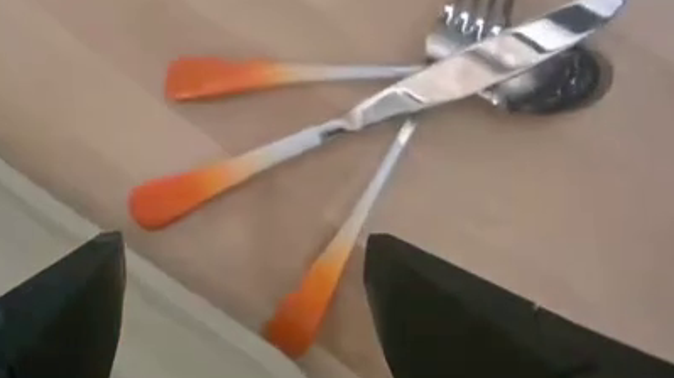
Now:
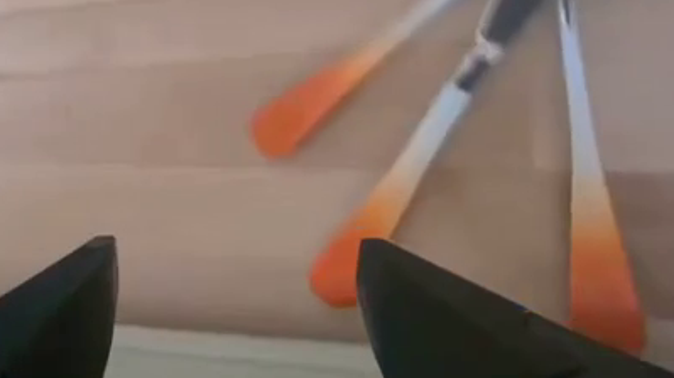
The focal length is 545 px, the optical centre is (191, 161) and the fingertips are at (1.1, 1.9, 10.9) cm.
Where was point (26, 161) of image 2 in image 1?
out of view
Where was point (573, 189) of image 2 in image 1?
[333, 240]
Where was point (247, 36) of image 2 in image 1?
[211, 0]
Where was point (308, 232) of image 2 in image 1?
[153, 162]
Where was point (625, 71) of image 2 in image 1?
[406, 191]
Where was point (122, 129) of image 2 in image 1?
out of view
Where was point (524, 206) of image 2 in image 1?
[300, 233]
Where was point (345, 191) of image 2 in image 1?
[199, 152]
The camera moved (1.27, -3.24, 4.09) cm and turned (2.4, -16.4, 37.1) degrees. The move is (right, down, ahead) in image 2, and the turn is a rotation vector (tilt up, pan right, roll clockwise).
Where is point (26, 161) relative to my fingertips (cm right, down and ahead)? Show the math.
In image 1: out of view, so can't triangulate
Estimated depth ≈ 30.8 cm
Right of the camera = (x − centre x) × depth / focal length = (26 − 191) × 30.8 / 545 = -9.3 cm
Down from the camera = (y − centre y) × depth / focal length = (161 − 161) × 30.8 / 545 = 0.0 cm
Offset = (right, down, depth) − fingertips = (-9.3, 0.0, 30.8) − (1.1, 1.9, 10.9) = (-10.4, -1.9, 19.9) cm
Between the fingers? no
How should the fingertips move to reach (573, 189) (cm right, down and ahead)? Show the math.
In image 1: (333, 240)
Lens distortion: small
Corrected for the turn = (333, 240) rotated by (-2.4, 16.4, -37.1) degrees = (539, 104)
Shift in y = 104 − 189 = -85 px
Pixels from centre = 104 − 161 = -57 px
Depth = (focal length × move down − pixels from centre × move ahead) / shift = (545 × (-3.24) − (-57) × 4.09) / (-85) = (-1765.8 − (-233.13)) / (-85) = -1532.67 / (-85) = 18.0 cm
Right of the camera ≈ 12.8 cm
Down from the camera ≈ 1.0 cm
Offset = (right, down, depth) − fingertips = (12.8, 1.0, 18.0) − (1.1, 1.9, 10.9) = (11.7, -0.9, 7.1) cm
Between the fingers? no
